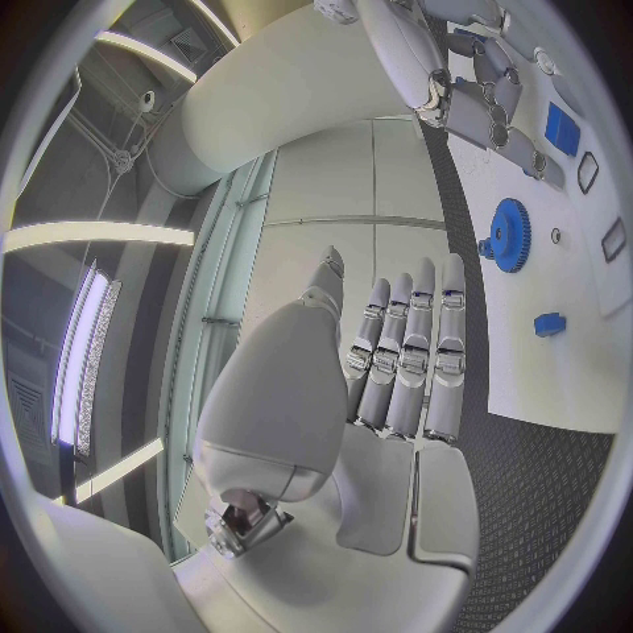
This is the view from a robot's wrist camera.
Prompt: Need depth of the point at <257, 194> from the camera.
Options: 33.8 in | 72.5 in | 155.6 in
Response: 72.5 in

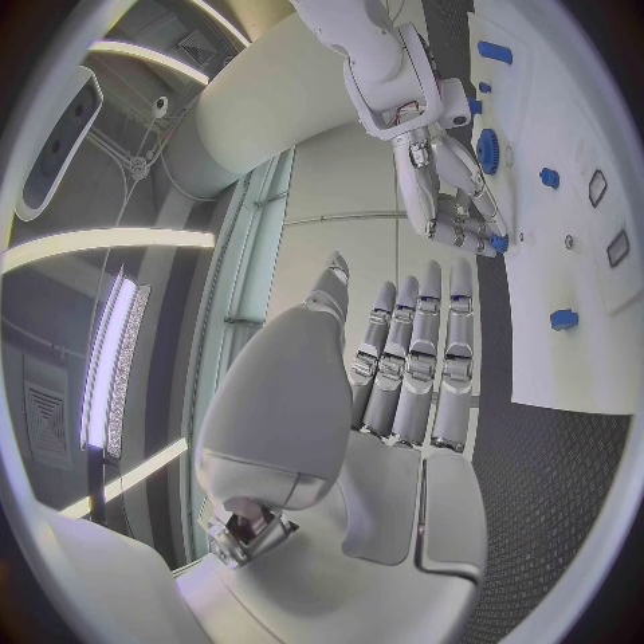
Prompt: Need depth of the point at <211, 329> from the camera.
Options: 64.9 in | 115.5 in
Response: 64.9 in

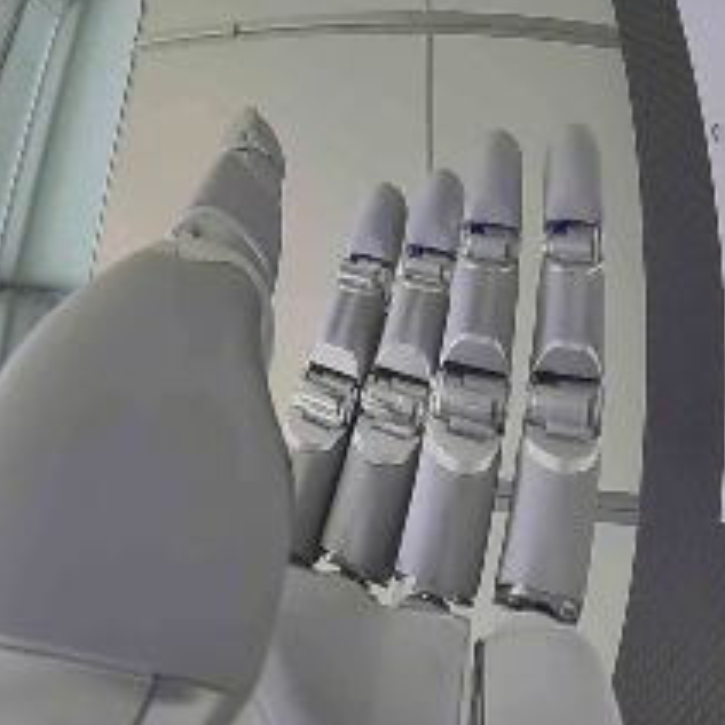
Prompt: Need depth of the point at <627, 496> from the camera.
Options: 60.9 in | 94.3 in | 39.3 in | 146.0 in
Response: 39.3 in

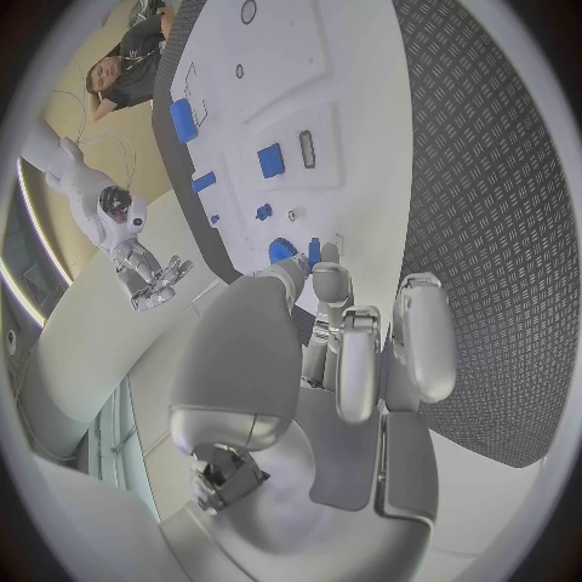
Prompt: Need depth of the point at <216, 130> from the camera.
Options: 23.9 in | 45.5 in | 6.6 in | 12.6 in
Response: 6.6 in

